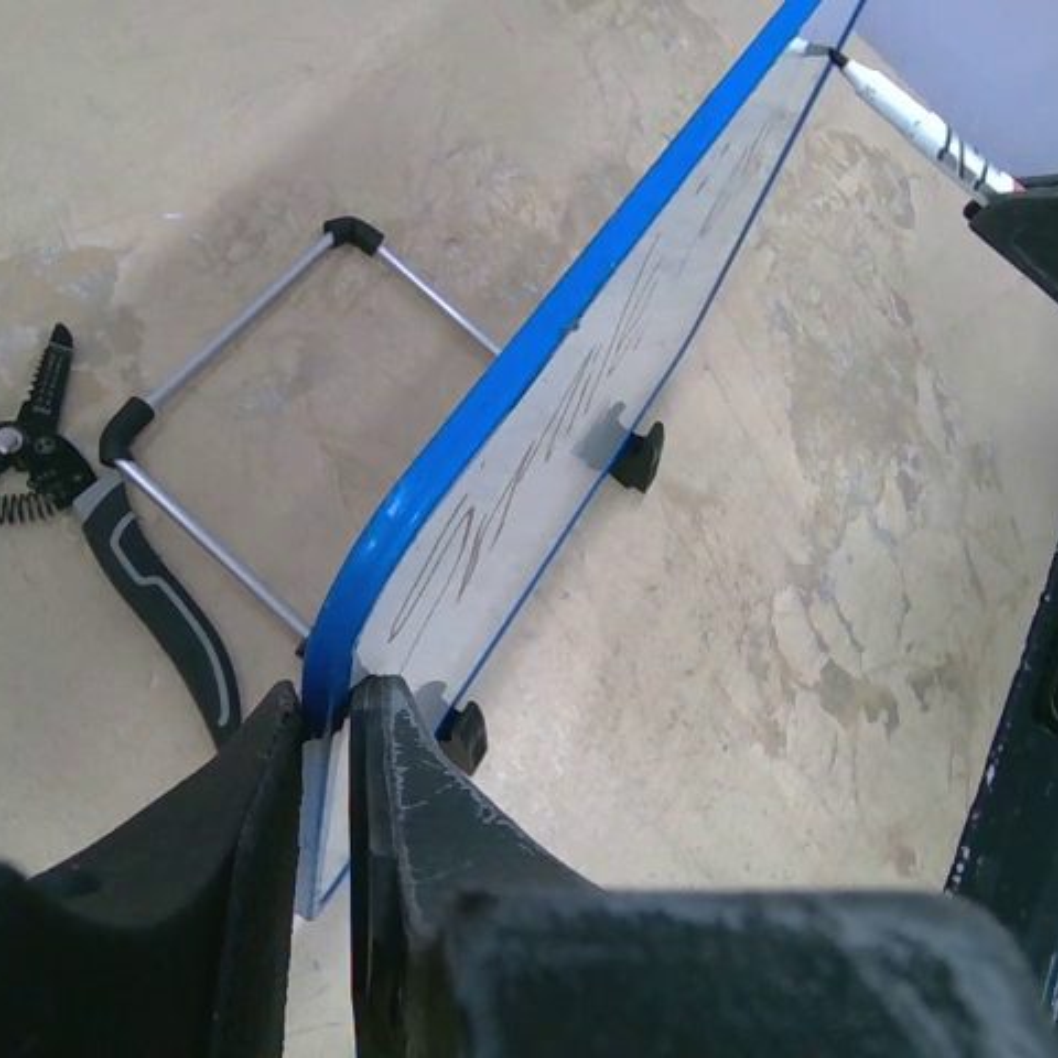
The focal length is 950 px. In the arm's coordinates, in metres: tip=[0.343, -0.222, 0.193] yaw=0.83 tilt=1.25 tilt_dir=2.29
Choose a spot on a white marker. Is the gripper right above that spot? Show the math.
White marker: at (926, 131)
Spot straight below the gripper: (343, 693)
Offset right in the image ≈ 0.183 m
Offset up in the image ≈ 0.188 m
Image right, in the arm's axes = (cos(yaw), sin(yaw)) = (cos(0.83), sin(0.83)) = (0.675, 0.738)
Image up, in the arm's axes = (-sin(yaw), cos(yaw)) = (-0.738, 0.675)
Move = offset right * image right + offset up * image up = 0.183 * (0.675, 0.738) + 0.188 * (-0.738, 0.675) = (-0.015, 0.262) m
Target = tip + move = (0.343, -0.222) + (-0.015, 0.262) = (0.328, 0.040) m
Distance to move = sqrt((-0.015)^2 + 0.262^2) = 0.262 m
Lined up (within 0.02 m)? 0.262 >= 0.02, so no
